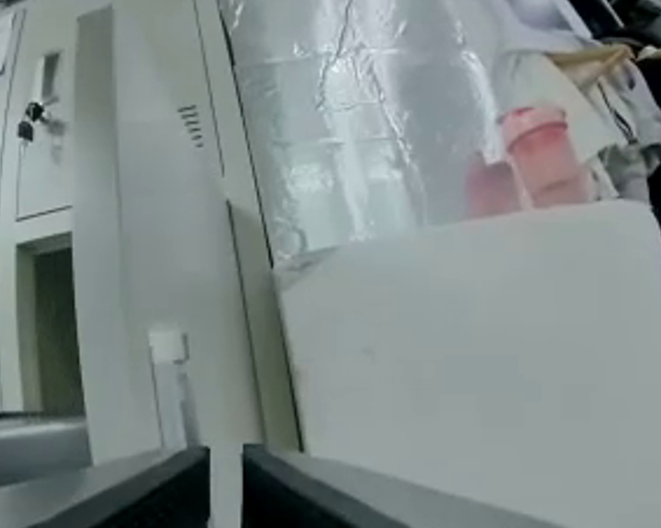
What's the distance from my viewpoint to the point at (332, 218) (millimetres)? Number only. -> 470
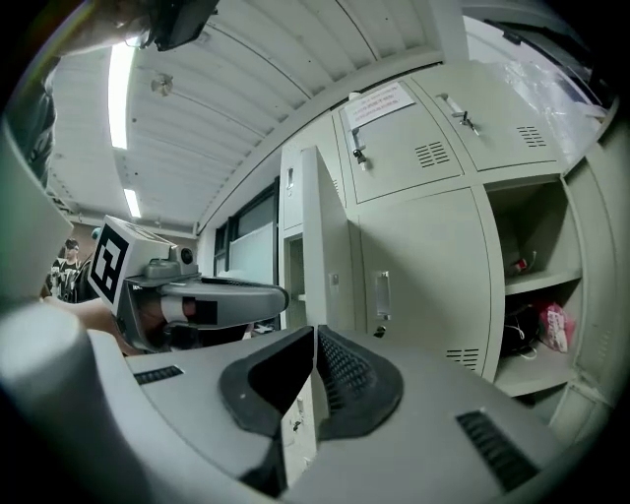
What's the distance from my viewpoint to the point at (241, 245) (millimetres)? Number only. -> 2423
